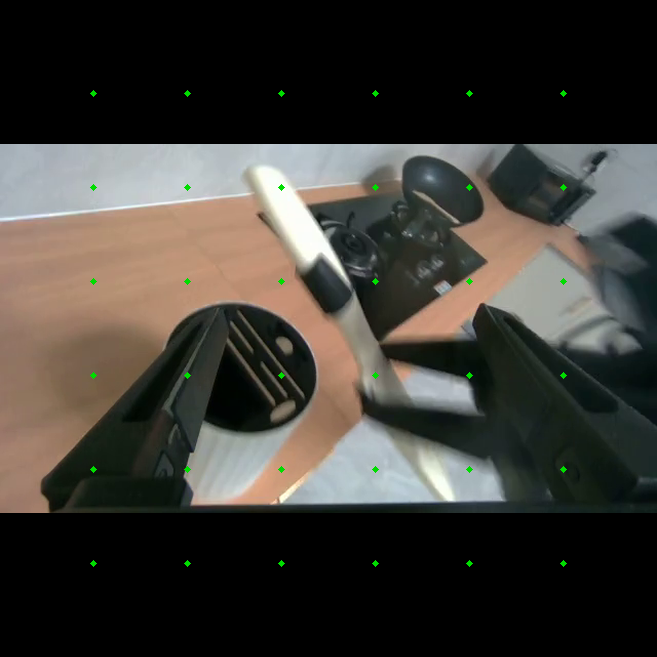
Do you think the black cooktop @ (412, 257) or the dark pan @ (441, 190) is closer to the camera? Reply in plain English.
Going with the black cooktop.
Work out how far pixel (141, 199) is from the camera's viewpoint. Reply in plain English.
Pixel (141, 199) sits about 0.633 m away.
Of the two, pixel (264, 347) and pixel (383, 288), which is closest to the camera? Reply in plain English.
pixel (264, 347)
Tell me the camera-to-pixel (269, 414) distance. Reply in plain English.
I'd say 0.290 m.
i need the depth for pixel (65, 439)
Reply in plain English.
Approximately 0.380 m.
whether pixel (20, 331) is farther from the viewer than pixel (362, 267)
nope
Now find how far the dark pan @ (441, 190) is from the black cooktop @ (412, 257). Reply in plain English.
About 0.328 m, straight-line.
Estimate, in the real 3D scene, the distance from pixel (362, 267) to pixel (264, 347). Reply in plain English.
Roughly 0.463 m.
